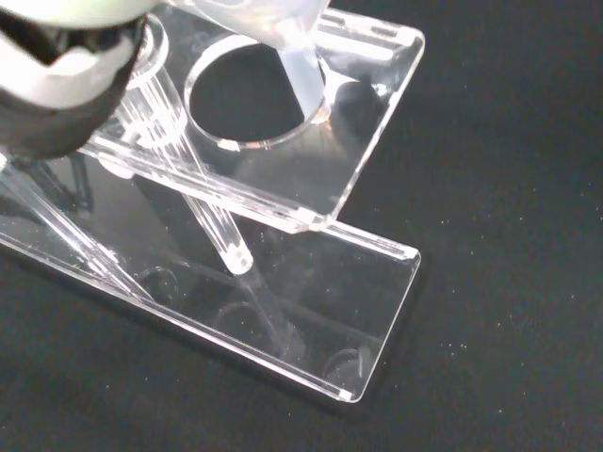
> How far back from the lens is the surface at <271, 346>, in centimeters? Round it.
32 centimeters
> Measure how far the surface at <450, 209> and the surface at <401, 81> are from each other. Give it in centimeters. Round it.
19 centimeters
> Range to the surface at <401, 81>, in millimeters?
175 millimeters
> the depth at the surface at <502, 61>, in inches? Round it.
16 inches
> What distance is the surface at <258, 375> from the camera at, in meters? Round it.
0.32 meters
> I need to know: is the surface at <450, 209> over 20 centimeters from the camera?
yes
